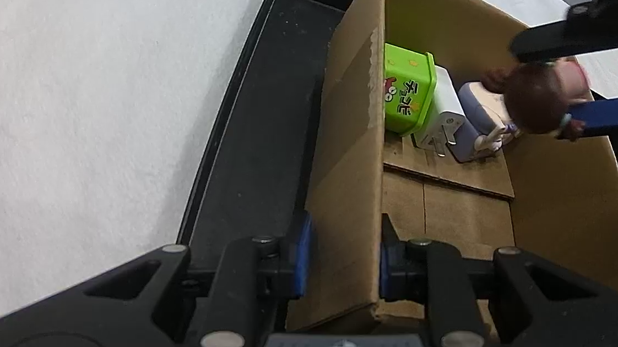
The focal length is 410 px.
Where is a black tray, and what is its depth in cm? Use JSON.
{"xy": [251, 183], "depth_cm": 22.1}
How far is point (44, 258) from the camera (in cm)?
15.7
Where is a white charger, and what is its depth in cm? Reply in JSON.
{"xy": [444, 121], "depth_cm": 25.1}
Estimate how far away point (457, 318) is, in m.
0.065
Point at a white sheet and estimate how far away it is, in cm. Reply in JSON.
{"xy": [79, 25], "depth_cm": 24.3}
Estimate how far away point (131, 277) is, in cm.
7.5
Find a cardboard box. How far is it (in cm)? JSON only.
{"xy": [554, 198], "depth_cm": 23.6}
